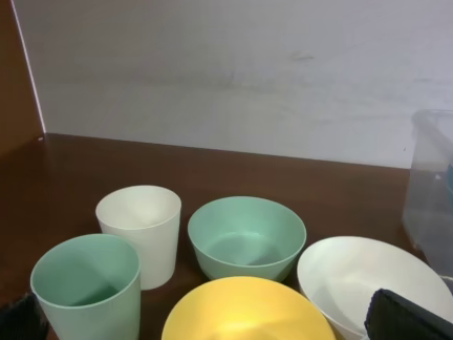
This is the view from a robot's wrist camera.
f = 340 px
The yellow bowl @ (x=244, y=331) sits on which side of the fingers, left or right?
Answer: Right
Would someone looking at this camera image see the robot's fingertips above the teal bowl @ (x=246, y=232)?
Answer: No
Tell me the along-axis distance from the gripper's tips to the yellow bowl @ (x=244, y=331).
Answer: About 13.5 centimeters
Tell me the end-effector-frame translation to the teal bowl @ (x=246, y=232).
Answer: Right: 4.4 centimeters, then down: 15.3 centimeters, then forward: 27.5 centimeters
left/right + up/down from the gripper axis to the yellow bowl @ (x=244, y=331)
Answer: Right: 3.0 centimeters, then down: 16.1 centimeters
